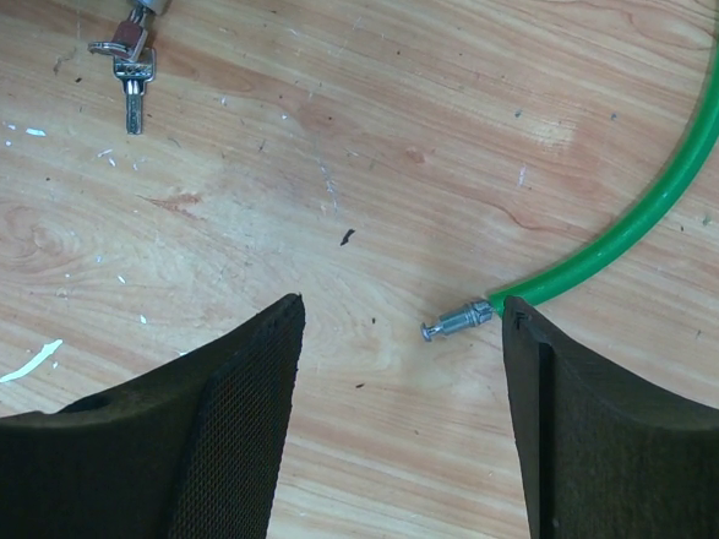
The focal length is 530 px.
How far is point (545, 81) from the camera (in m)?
0.249
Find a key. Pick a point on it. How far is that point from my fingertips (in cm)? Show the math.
Where the fingertips would meet: at (404, 311), depth ≈ 14.9 cm
Key: at (136, 72), depth ≈ 24.1 cm
Ahead = object depth − fingertip depth = 24.1 − 14.9 = 9.2 cm
Right of the fingertips ≈ -12.7 cm
Down from the fingertips ≈ -9.7 cm
Total distance = √(ahead² + right² + down²) = √(9.2² + (-12.7)² + (-9.7)²) = 18.4 cm
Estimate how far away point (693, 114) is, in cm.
25.1
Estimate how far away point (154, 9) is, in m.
0.235
